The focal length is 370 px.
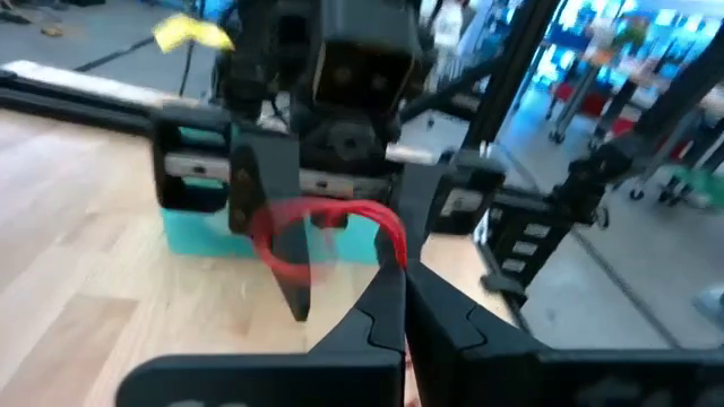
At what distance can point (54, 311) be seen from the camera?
0.28 metres

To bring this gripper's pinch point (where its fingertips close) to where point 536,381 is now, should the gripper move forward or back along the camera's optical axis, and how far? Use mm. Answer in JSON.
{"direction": "back", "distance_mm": 72}

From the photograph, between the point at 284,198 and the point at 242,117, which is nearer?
the point at 284,198

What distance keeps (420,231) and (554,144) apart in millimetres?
4449

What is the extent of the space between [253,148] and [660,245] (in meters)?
3.41

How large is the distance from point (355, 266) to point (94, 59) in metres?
3.32

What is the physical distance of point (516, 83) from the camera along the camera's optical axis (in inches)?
20.22

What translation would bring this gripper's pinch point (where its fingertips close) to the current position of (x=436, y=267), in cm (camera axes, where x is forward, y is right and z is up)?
(34.3, 7.7, -5.4)

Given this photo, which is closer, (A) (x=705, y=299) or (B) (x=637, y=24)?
(A) (x=705, y=299)

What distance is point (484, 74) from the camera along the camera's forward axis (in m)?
0.51

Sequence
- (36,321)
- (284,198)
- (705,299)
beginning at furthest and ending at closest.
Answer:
(705,299) → (36,321) → (284,198)

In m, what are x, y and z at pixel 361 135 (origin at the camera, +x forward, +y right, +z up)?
(0.189, -0.002, 0.037)

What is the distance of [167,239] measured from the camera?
1.146 feet

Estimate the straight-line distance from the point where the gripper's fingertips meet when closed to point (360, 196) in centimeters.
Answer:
9.4

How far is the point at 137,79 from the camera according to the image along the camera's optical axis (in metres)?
2.60

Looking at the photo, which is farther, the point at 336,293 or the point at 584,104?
the point at 584,104

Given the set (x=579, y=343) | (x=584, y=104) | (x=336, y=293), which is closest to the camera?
(x=336, y=293)

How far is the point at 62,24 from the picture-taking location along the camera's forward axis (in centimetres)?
323.8

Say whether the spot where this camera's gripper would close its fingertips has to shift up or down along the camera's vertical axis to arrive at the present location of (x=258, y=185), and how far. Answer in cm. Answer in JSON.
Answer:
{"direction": "up", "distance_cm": 2.9}

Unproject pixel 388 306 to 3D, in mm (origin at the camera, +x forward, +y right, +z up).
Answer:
(74, 5, -20)

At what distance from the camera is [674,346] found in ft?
5.79

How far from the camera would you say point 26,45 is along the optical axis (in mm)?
2673

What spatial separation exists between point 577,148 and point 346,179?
4667 millimetres

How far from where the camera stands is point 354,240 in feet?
1.30

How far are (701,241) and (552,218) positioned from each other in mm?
3431

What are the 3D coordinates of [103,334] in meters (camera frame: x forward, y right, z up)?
(0.274, -0.198, -0.095)

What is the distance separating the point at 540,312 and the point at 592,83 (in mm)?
3106
